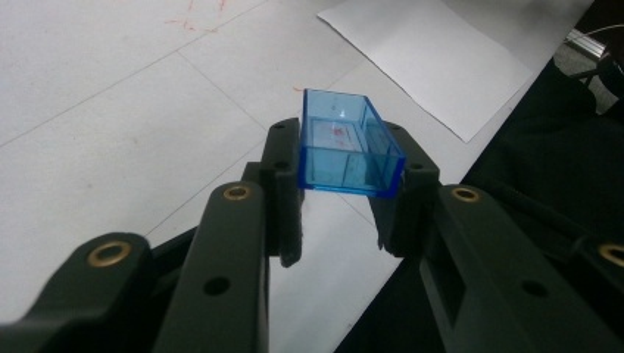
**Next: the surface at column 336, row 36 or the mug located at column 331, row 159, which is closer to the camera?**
Not in view

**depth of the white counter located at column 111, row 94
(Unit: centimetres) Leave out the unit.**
19.5

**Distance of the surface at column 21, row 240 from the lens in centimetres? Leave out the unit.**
15.3

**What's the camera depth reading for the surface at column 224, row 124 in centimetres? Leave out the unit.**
19.8

